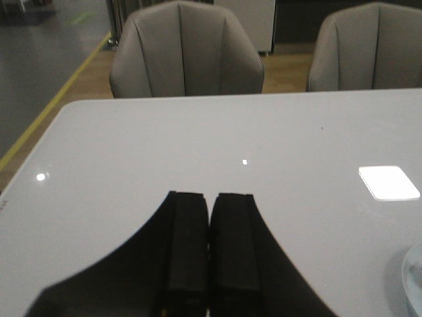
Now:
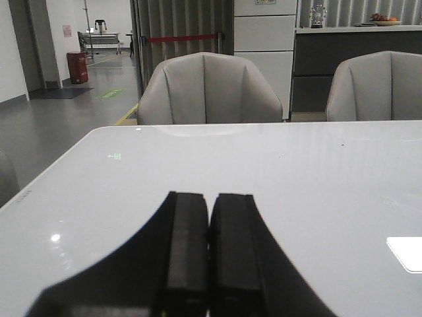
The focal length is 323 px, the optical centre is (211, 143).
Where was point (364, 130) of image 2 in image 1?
[345, 104]
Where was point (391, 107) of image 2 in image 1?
[374, 67]
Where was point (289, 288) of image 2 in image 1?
on the gripper
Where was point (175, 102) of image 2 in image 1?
[150, 62]
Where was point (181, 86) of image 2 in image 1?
[156, 43]
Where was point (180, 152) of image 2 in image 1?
[158, 140]
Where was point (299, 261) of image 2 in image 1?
hidden
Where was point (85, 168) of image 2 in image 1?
[60, 164]
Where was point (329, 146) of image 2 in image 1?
[308, 128]
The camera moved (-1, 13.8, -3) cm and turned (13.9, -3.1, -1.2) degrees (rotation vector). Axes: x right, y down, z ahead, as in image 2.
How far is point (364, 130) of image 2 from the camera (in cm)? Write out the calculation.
In image 1: (345, 104)
Lens distortion: small
Without the rotation = (345, 104) rotated by (-13.9, 3.1, 1.2) degrees = (366, 186)
Shift in y = 186 − 130 = 56 px
Pixels from centre = 186 − 143 = 43 px
Depth = (focal length × move down − pixels from centre × move ahead) / shift = (323 × 13.8 − 43 × (-3)) / 56 = (4457.4 − (-129)) / 56 = 4586.4 / 56 = 81.9 cm
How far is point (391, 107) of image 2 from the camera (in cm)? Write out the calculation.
In image 1: (374, 67)
Lens distortion: small
Without the rotation = (374, 67) rotated by (-13.9, 3.1, 1.2) degrees = (393, 149)
Shift in y = 149 − 107 = 42 px
Pixels from centre = 149 − 143 = 6 px
Depth = (focal length × move down − pixels from centre × move ahead) / shift = (323 × 13.8 − 6 × (-3)) / 42 = (4457.4 − (-18)) / 42 = 4475.4 / 42 = 106.6 cm
